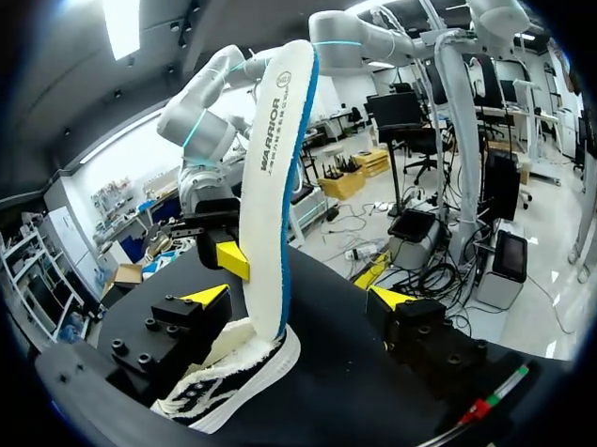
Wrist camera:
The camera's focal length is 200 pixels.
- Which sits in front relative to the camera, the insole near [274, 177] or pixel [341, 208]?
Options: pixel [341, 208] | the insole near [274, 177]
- the insole near [274, 177]
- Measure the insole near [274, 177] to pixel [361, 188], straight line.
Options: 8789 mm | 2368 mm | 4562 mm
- 2368 mm
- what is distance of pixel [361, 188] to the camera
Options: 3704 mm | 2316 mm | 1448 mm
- 2316 mm
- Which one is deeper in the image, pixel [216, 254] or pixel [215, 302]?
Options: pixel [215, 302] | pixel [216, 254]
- pixel [216, 254]
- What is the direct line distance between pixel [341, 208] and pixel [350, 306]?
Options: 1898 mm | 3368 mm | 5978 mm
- 1898 mm
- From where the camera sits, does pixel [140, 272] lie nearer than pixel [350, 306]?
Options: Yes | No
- No
